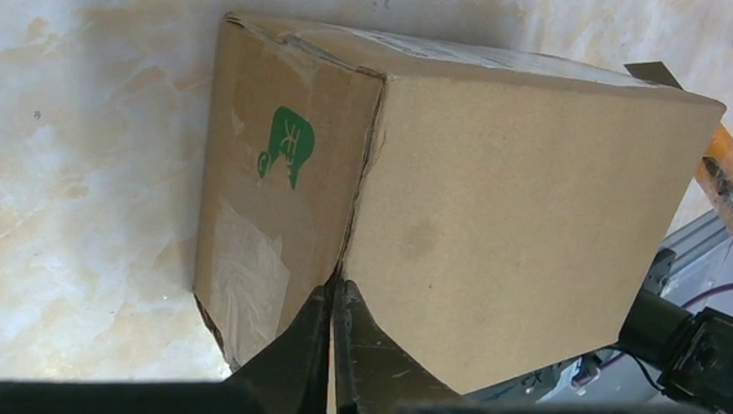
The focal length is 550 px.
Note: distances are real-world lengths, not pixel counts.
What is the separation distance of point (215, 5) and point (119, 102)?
47 millimetres

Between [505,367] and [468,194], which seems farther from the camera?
[505,367]

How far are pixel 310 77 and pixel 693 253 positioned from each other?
0.671m

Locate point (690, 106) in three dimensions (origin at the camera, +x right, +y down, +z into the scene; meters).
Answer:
(0.121, -0.038, 0.215)

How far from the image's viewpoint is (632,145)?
20.1cm

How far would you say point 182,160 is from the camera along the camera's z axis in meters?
0.204

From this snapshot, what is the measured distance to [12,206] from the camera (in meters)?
0.172

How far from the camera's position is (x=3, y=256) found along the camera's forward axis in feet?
0.578

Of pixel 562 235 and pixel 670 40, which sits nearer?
pixel 562 235

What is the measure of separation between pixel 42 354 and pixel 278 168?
123 millimetres

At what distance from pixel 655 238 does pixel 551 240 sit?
3.20 inches

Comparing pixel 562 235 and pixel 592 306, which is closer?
pixel 562 235

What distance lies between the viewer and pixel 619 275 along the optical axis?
24.2 cm

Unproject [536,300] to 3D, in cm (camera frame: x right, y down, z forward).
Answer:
(6.2, 3.5, 20.7)

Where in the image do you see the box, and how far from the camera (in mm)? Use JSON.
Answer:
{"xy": [508, 208], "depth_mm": 173}

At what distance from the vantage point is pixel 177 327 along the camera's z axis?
23.6 centimetres

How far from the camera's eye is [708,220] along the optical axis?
66.8 centimetres

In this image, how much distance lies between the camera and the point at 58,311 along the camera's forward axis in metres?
0.196
